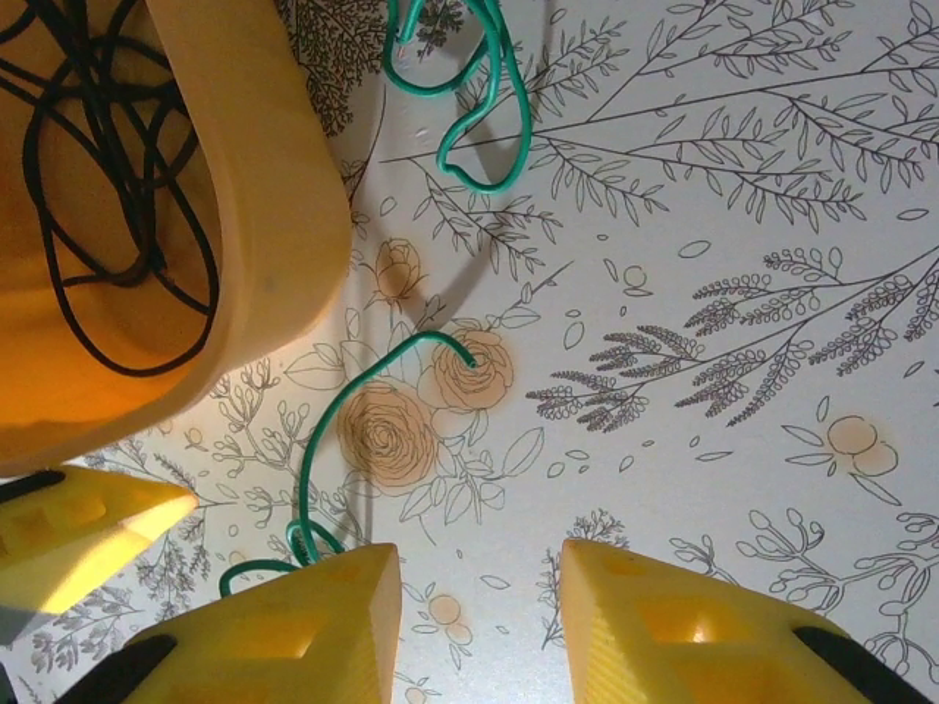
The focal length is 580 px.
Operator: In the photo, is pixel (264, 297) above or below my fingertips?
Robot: Pixel (264, 297) appears above the fingertips in the photo.
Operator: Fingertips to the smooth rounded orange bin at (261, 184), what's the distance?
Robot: 9.8cm from the fingertips.
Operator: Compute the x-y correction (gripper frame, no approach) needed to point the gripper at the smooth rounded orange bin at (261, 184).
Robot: It's 5.0cm to the left and 5.1cm up.
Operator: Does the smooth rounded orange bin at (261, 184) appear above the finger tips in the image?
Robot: Yes.
